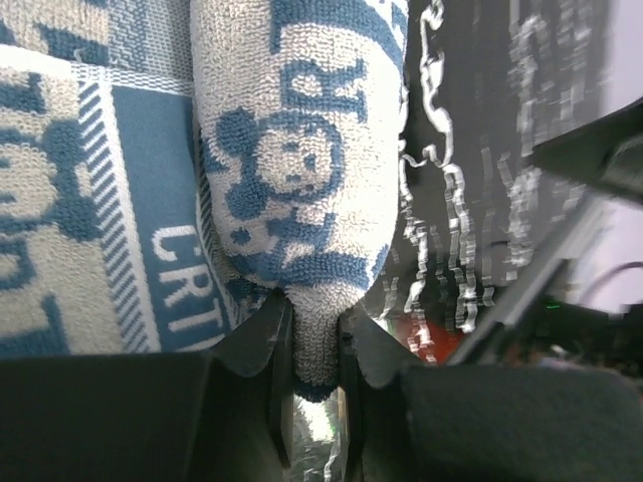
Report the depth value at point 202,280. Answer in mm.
141mm
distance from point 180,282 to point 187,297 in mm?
7mm
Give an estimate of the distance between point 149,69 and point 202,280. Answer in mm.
71mm
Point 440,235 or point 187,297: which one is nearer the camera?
Point 187,297
